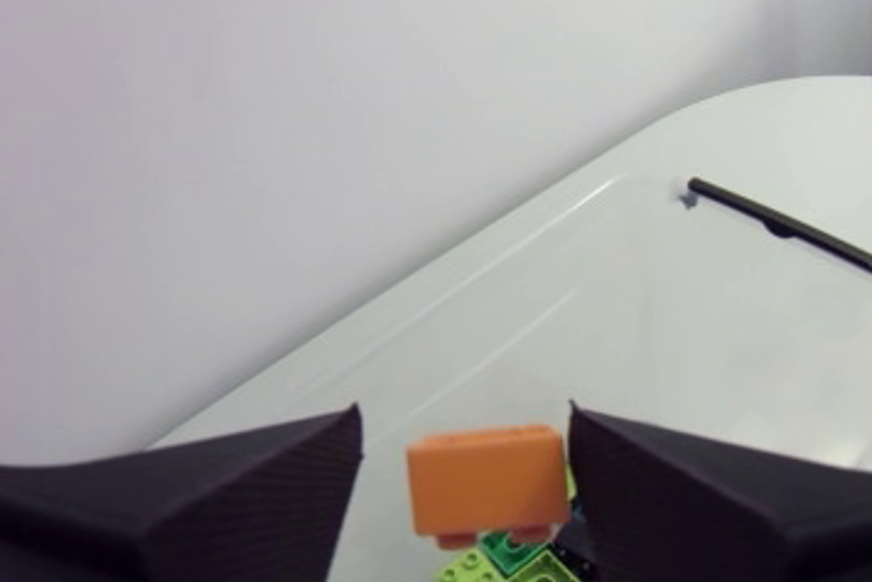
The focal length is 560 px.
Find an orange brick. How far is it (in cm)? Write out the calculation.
Location: (487, 485)
Edge pixels: (407, 493), (569, 480)
Apparent span = √((569 - 407)² + (493 - 480)²) = 163 px
Physical span ≈ 3.0 cm
Distance = focal length · physical span / apparent span = 560 · 3.0 / 163 = 10.3 cm
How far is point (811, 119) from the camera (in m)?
0.593
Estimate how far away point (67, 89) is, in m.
0.310
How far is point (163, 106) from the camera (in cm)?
36.2
